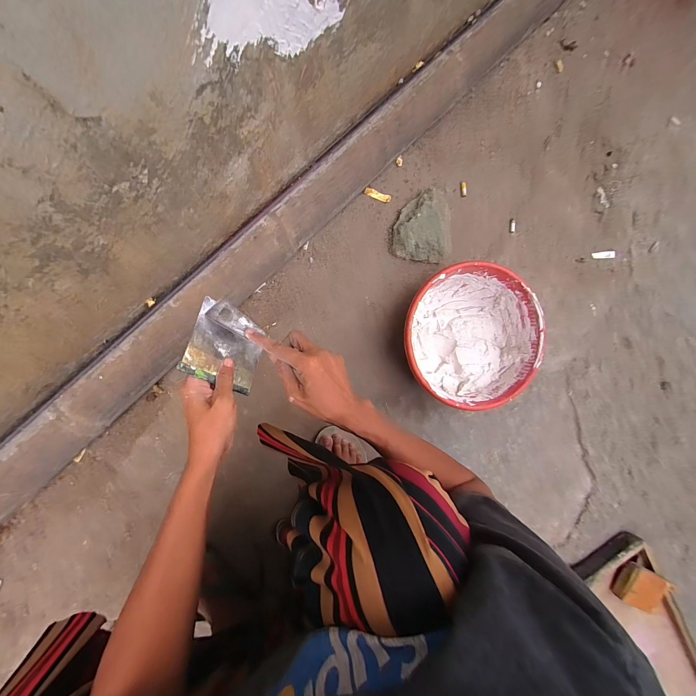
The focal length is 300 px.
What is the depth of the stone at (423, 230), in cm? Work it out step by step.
Endpoints: (428, 188), (427, 264)
True size ≈ 14.6 cm
Size in pixels = √((428 − 427)² + (264 − 188)²) = 76 px
Distance from the camera = focal length × true size / size in pixels = 300 × 14.6 / 76 = 57.6 cm
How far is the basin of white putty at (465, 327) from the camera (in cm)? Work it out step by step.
Endpoints: (474, 261), (474, 411)
True size ≈ 28.8 cm
Size in pixels = 411 − 261 = 150 px
Distance from the camera = focal length × true size / size in pixels = 300 × 28.8 / 150 = 57.6 cm
